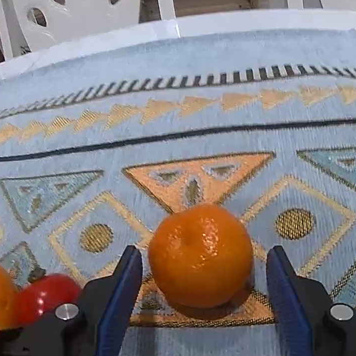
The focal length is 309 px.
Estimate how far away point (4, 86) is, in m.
0.33
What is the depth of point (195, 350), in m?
0.11
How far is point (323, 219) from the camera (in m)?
0.14
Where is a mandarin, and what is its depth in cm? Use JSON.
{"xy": [201, 255], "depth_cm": 11.0}
